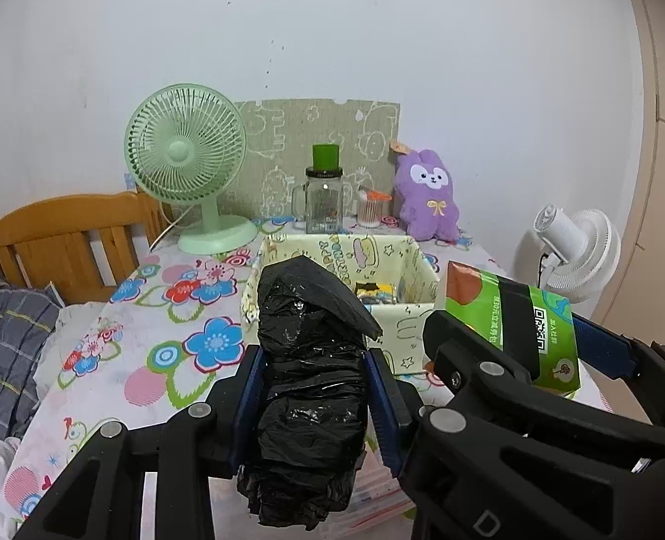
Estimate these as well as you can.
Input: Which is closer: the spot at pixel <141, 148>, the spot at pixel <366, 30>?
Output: the spot at pixel <141, 148>
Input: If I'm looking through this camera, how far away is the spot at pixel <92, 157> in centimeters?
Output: 56.8 cm
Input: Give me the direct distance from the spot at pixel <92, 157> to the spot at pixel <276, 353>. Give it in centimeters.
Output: 83.0 cm
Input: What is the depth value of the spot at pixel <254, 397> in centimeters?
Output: 8.7 cm
